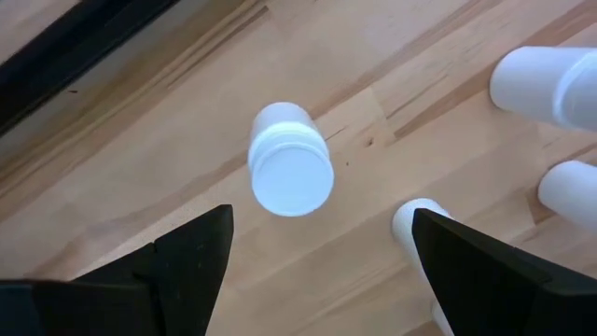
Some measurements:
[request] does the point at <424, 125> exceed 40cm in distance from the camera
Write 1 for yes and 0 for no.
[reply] 0
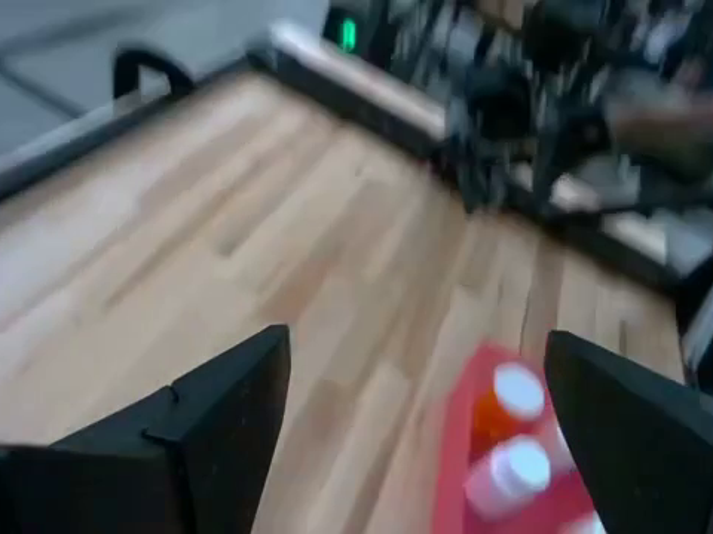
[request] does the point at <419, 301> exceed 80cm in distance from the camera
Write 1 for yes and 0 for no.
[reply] 0
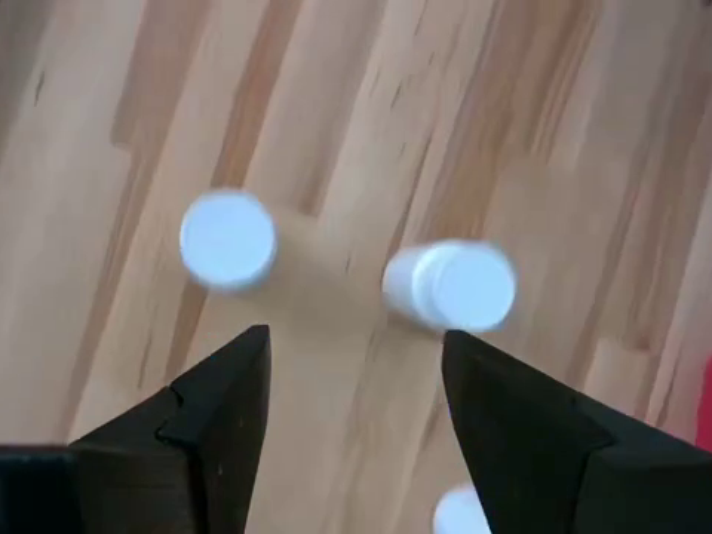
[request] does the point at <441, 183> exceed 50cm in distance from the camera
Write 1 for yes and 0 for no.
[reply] 0
